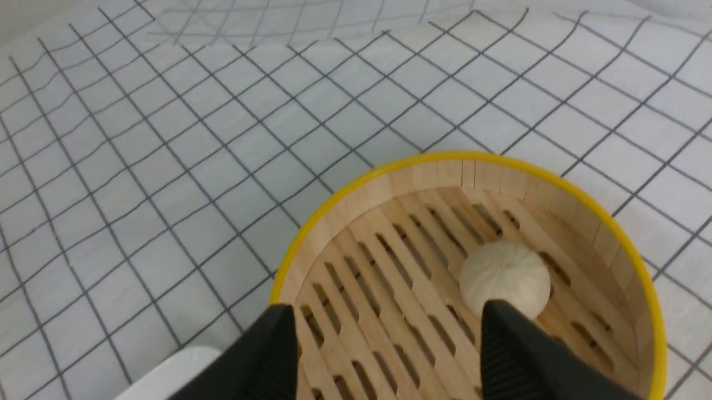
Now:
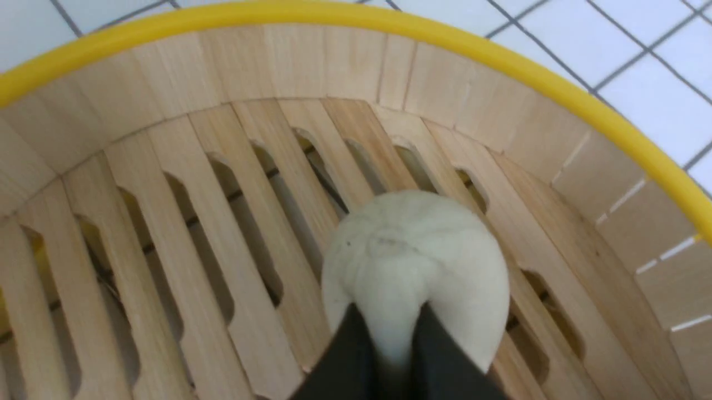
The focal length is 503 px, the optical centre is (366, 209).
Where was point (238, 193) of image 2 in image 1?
[405, 235]
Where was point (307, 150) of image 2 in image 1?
[432, 212]
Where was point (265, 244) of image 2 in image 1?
[420, 255]
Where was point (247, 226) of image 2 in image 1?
[411, 249]
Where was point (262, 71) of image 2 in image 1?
[409, 182]
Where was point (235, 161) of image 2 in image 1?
[401, 222]
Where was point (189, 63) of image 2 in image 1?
[381, 184]
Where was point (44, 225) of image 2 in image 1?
[332, 257]
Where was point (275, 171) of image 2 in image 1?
[419, 223]
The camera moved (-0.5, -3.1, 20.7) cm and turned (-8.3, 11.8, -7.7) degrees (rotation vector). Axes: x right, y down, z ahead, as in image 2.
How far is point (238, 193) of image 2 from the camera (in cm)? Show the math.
Same point in image 1: (405, 235)
Lens distortion: small
Without the rotation = (405, 235) rotated by (8.3, -11.8, 7.7) degrees = (302, 160)
Disparity in x = 302 - 238 = 64 px
Pixels from centre = 302 - 366 = -64 px
Depth = (focal length · move right - pixels from centre · move ahead) / disparity = (503 · (-0.5) - (-64) · 20.7) / 64 = (-251.5 - (-1324.8)) / 64 = 1073.3 / 64 = 16.8 cm
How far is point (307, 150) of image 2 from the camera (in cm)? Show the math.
Same point in image 1: (432, 212)
Lens distortion: small
Without the rotation = (432, 212) rotated by (8.3, -11.8, 7.7) degrees = (332, 141)
Disparity in x = 332 - 307 = 25 px
Pixels from centre = 332 - 366 = -34 px
Depth = (focal length · move right - pixels from centre · move ahead) / disparity = (503 · (-0.5) - (-34) · 20.7) / 25 = (-251.5 - (-703.8)) / 25 = 452.3 / 25 = 18.1 cm
